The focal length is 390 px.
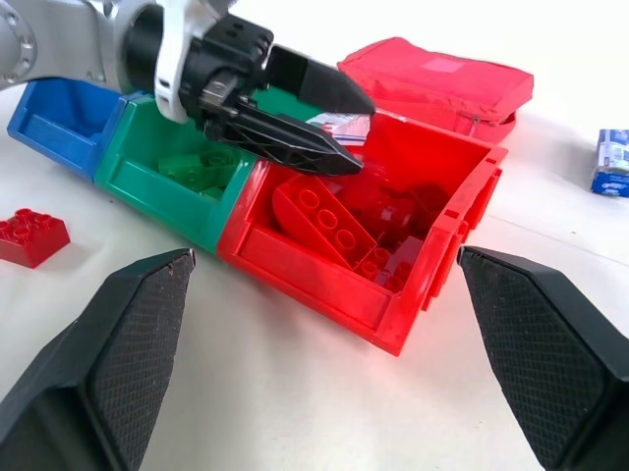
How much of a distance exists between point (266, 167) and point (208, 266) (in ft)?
0.272

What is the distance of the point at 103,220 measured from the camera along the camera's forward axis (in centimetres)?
29.1

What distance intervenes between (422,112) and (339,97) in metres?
0.214

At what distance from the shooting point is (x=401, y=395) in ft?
0.646

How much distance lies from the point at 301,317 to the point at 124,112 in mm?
187

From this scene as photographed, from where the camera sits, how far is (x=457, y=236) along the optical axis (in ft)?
0.642

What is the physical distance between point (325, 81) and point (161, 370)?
20.2cm

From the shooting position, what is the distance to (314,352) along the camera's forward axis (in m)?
0.215

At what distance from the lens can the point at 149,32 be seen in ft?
0.638

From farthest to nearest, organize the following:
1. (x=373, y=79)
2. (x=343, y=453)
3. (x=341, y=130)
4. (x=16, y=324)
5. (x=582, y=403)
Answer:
(x=373, y=79) > (x=341, y=130) > (x=16, y=324) > (x=343, y=453) > (x=582, y=403)

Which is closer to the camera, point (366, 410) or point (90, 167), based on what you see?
point (366, 410)

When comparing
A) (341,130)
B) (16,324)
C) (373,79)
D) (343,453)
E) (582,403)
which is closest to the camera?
(582,403)

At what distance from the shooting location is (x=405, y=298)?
0.188m

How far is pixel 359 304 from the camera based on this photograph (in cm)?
20.2

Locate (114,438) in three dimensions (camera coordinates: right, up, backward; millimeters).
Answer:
(-31, -32, -61)

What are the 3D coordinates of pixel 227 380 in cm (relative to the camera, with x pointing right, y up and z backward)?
(-4.2, -7.5, -19.8)

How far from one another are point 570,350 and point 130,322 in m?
0.073

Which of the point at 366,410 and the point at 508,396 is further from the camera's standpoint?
the point at 366,410

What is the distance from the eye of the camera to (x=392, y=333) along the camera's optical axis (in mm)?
189

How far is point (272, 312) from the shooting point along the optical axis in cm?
23.5

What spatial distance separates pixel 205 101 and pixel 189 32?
0.034 meters

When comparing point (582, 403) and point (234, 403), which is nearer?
point (582, 403)

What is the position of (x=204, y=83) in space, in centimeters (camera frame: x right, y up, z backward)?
(-5.1, 7.4, -19.1)
